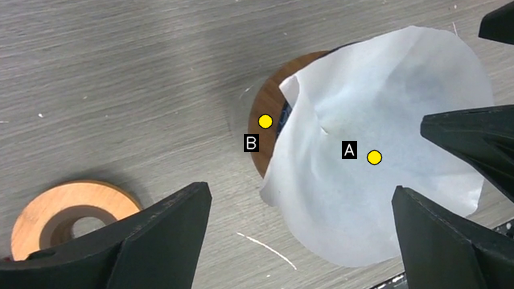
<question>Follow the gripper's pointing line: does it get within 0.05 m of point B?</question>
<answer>Yep</answer>
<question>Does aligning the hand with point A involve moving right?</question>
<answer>Yep</answer>
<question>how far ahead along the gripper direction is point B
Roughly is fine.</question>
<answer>0.06 m</answer>
